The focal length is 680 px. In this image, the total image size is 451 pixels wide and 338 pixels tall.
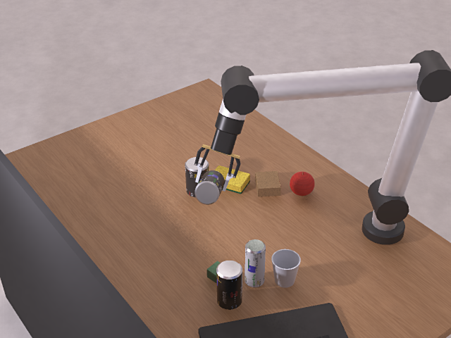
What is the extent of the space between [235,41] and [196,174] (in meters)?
2.47

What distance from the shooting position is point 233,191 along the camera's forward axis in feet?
7.03

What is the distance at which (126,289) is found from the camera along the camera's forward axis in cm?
181.8

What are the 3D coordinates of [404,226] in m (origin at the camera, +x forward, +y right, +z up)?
(1.961, 0.519, -0.166)

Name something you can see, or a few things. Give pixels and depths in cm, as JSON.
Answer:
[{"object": "can", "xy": [255, 263], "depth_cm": 175.9}, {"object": "box", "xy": [268, 184], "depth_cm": 212.1}]

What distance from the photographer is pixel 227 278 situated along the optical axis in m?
1.69

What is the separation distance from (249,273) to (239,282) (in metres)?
0.09

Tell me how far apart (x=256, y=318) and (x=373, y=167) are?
5.730 ft

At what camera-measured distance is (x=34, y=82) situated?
3988mm

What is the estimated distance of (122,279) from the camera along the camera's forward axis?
6.060 ft

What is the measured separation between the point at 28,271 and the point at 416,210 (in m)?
1.76

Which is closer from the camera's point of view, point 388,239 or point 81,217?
point 388,239

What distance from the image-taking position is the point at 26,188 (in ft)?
5.58

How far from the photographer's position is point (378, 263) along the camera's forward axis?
6.191 ft

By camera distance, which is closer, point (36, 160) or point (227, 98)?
point (227, 98)

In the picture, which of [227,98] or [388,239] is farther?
[388,239]

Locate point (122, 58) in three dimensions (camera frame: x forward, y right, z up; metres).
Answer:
(4.222, -0.644, 0.692)

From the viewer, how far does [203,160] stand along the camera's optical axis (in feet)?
5.97
